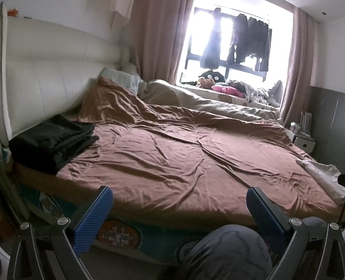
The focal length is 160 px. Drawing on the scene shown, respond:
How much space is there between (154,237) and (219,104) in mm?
1320

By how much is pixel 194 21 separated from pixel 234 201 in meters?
2.53

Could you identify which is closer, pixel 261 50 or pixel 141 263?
pixel 141 263

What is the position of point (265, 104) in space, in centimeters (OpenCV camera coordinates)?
(135.2, -51.1, 199.7)

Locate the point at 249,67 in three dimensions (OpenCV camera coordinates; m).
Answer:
(1.233, -1.175, 2.171)

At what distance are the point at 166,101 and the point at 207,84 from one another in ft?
3.59

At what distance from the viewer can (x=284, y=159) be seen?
0.75 m

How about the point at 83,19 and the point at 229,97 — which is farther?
the point at 229,97

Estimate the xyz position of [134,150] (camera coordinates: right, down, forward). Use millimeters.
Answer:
(-156, 42, 635)

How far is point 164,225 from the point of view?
1.234ft

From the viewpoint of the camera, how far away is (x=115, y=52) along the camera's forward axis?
148.8 cm

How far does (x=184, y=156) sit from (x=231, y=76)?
7.207ft

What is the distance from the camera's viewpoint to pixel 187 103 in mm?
1430

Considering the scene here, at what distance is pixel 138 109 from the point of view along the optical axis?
108.7 cm

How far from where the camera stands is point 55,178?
38.2 centimetres

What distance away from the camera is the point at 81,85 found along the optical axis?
3.250ft

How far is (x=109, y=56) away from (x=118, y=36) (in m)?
0.36

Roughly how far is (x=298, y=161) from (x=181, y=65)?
172.5 cm

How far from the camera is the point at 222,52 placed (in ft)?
6.99

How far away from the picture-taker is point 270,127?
3.631 feet

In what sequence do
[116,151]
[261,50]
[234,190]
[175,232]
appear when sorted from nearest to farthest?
[175,232] → [234,190] → [116,151] → [261,50]

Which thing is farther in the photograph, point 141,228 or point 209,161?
point 209,161

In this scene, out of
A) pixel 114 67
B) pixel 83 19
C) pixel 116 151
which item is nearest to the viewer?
pixel 116 151
